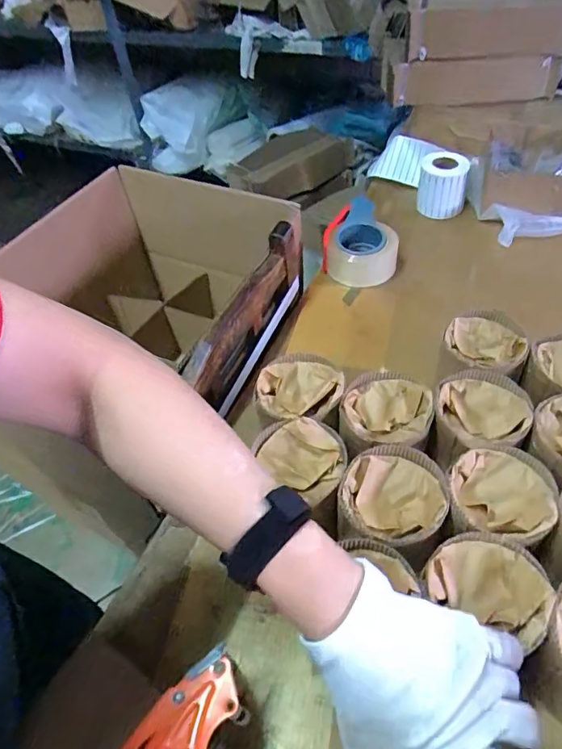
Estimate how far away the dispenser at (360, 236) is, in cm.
80.9
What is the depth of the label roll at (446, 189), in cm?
86.9
